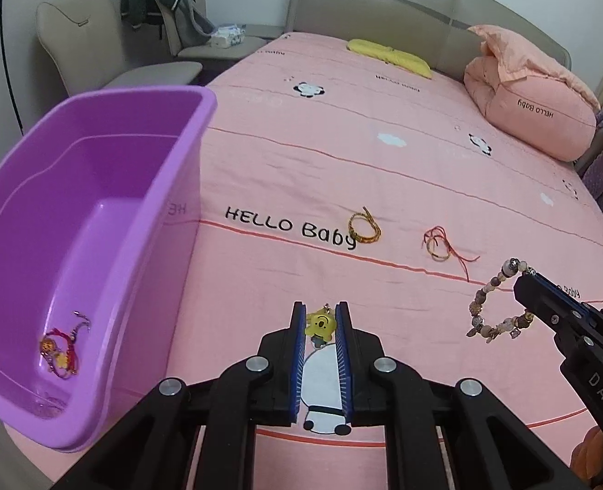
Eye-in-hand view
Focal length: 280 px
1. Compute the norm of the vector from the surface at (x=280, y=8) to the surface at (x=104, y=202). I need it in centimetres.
176.6
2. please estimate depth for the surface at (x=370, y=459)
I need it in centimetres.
22.8
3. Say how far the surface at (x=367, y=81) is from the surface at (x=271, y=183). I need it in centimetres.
74.1
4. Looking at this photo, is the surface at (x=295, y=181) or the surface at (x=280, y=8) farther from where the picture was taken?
surface at (x=280, y=8)
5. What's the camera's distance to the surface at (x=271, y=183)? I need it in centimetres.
46.3
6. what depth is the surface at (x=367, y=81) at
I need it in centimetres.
91.0
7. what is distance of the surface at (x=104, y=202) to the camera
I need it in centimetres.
37.9
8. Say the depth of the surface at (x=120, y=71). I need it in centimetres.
82.2
